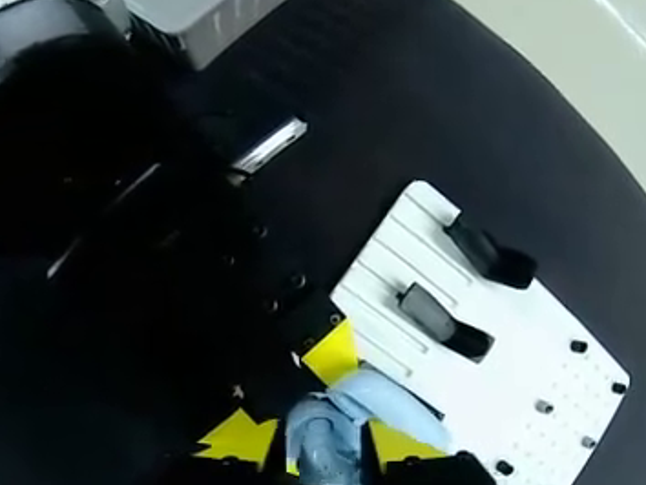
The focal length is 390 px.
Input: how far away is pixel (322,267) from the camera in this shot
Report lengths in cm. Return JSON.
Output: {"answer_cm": 25.6}
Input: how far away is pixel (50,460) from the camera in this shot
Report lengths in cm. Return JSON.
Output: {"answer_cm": 21.4}
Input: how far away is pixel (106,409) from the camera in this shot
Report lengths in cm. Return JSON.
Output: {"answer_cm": 22.8}
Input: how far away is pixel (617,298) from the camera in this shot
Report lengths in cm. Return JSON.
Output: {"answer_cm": 28.0}
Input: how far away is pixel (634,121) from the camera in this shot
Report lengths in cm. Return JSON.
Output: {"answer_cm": 31.1}
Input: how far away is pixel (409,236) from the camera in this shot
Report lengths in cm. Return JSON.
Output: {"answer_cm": 26.2}
